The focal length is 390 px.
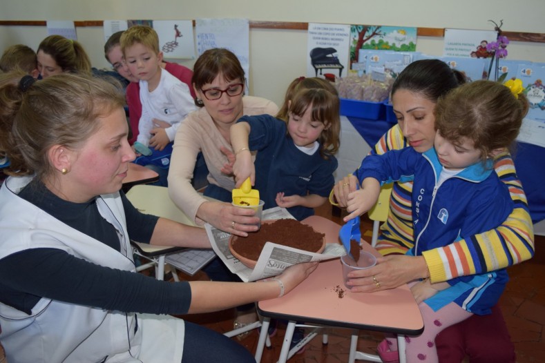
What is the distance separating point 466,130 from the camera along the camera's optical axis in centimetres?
120

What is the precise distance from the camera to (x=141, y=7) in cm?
438

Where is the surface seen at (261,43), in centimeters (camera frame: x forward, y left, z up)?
(391, 11, 138)

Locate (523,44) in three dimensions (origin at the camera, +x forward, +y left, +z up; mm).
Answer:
(2947, -1894, 1033)

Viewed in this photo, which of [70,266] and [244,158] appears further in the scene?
[244,158]

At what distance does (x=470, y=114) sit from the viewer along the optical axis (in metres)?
1.20

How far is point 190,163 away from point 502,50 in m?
2.20

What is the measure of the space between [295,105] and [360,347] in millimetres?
1296

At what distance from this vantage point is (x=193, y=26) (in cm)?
415

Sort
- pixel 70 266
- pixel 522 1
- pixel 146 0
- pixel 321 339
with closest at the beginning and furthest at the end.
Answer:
pixel 70 266 → pixel 321 339 → pixel 522 1 → pixel 146 0

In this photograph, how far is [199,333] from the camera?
4.35ft

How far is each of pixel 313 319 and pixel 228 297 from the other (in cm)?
25

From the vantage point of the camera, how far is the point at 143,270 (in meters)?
2.64

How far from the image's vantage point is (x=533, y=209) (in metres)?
2.56

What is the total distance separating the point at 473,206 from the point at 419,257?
25 centimetres

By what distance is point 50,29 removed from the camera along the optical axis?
5.07 meters

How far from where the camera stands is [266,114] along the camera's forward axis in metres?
1.96

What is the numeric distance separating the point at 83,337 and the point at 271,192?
1.01m

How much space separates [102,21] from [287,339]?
15.3 feet

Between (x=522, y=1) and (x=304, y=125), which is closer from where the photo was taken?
(x=304, y=125)

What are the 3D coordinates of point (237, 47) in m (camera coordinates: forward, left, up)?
(3.97, 0.35, 1.36)

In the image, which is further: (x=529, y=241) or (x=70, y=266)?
(x=529, y=241)

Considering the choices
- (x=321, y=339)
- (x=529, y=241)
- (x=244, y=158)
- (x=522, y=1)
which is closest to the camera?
(x=529, y=241)
